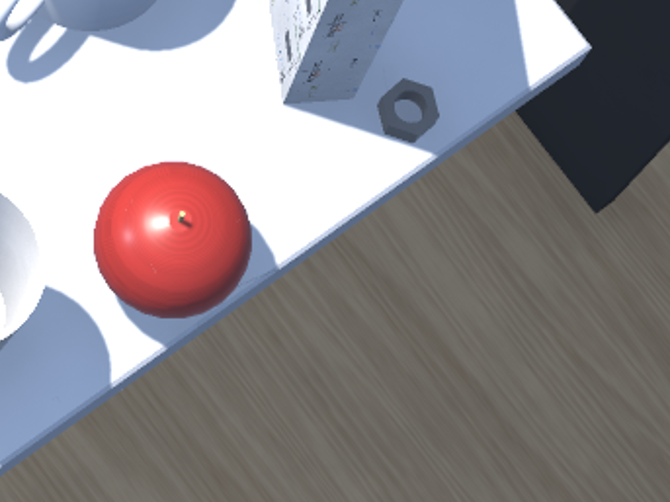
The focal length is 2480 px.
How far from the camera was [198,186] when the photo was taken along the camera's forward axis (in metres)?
1.11

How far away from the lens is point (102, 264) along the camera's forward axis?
3.677 ft

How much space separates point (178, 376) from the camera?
2.01 meters

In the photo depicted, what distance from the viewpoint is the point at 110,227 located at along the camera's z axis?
3.650ft

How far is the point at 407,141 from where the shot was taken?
120.2 cm

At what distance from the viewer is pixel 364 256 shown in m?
2.06

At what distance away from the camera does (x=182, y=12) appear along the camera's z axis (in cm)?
120.2

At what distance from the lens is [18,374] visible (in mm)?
1143
